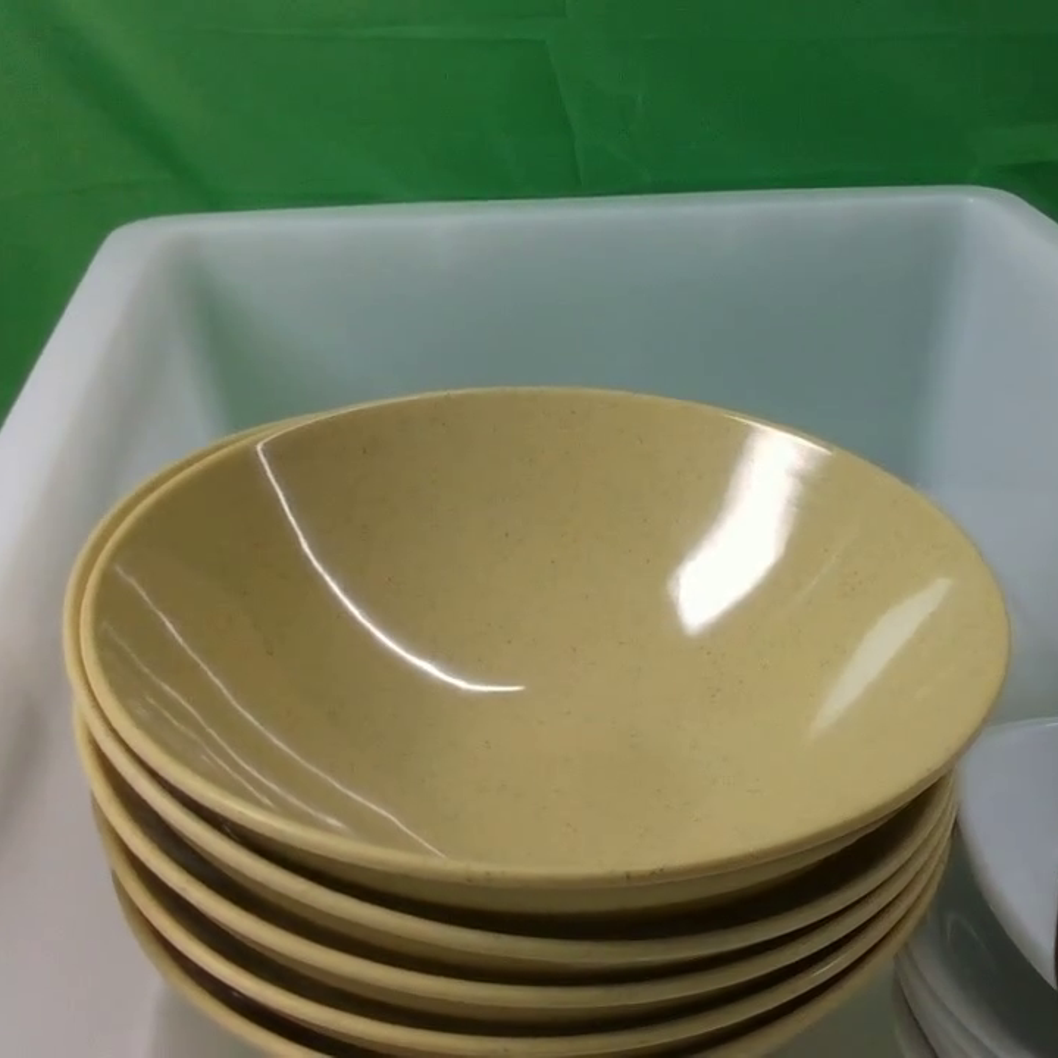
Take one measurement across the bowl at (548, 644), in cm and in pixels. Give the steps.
Real span ≈ 20.6 cm
Edge pixels: (80, 652), (1007, 652)
Span in the image = 1007 − 80 = 927 px
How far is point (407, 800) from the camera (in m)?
0.359
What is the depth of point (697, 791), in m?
0.366
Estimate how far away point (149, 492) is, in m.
0.348
